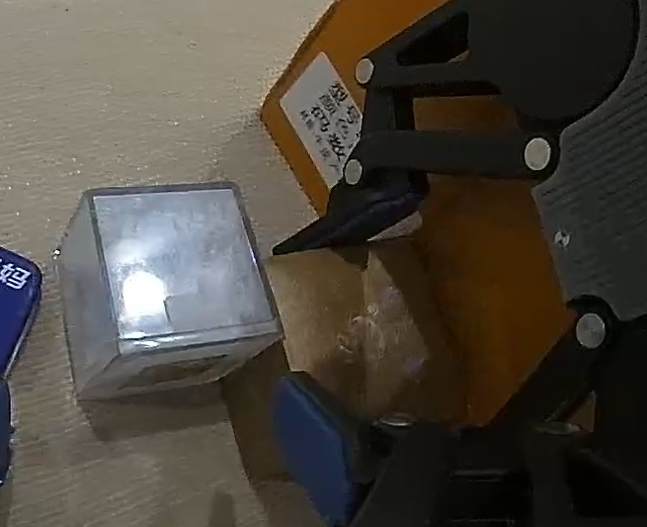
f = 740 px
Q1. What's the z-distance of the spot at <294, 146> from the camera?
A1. 26.5 centimeters

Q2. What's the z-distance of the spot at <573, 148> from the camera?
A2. 13.4 centimeters

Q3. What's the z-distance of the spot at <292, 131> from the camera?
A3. 26.2 centimeters

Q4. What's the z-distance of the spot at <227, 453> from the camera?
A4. 21.1 centimeters

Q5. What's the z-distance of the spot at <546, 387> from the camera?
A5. 14.1 centimeters

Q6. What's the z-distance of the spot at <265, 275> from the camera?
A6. 18.9 centimeters

